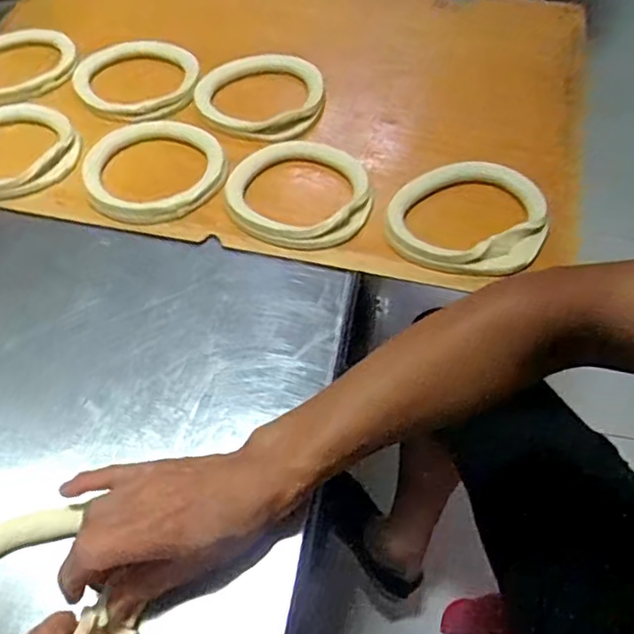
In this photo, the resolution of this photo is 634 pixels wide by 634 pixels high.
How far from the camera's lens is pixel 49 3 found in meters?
0.96

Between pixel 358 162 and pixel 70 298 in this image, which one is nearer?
pixel 70 298

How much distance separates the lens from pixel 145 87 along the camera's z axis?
0.83 m

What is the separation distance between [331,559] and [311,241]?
0.80 meters

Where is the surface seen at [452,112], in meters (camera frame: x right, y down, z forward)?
(0.173, -0.261, 0.781)

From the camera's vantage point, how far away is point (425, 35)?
2.646ft

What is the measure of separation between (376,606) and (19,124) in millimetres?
1007

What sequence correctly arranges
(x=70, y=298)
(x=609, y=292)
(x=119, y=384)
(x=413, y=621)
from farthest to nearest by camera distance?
(x=413, y=621)
(x=70, y=298)
(x=119, y=384)
(x=609, y=292)

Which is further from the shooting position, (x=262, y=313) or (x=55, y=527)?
(x=262, y=313)

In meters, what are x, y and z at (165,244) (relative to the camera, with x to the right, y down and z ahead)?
(-0.156, -0.074, 0.630)

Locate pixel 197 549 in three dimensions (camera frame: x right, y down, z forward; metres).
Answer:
(-0.076, 0.147, 0.387)

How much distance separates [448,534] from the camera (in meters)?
1.05

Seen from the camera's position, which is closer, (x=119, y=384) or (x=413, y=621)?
(x=119, y=384)

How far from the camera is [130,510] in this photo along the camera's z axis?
1.270ft

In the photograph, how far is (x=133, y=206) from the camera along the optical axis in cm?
64.8

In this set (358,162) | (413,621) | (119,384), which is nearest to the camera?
(119,384)

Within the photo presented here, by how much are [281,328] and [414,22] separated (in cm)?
50.2

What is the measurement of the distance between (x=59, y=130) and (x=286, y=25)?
40.8 centimetres

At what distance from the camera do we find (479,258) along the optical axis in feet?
1.92

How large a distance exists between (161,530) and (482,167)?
47.8 centimetres

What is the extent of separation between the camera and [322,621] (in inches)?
45.28

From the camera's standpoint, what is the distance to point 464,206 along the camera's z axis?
62.3 cm

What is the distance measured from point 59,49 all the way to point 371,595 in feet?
3.46
